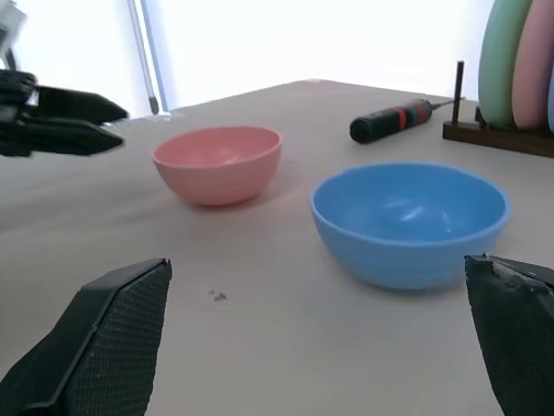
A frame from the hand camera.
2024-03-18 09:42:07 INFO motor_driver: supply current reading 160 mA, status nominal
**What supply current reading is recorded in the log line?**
160 mA

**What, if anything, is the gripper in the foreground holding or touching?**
The gripper in the foreground does not appear to be holding anything.

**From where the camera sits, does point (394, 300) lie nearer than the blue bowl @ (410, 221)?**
yes

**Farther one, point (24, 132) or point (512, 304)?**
point (24, 132)

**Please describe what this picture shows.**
The picture shows a pale table holding a pink bowl, a blue bowl, a dark-handled tool with red bands and a rack of pastel plates, with dark gripper fingers in the foreground and another dark gripper at the left.

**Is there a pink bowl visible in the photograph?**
Yes, a pink bowl is visible on the table.

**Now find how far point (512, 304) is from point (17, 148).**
388 millimeters

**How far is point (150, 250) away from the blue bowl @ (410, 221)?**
212 millimeters

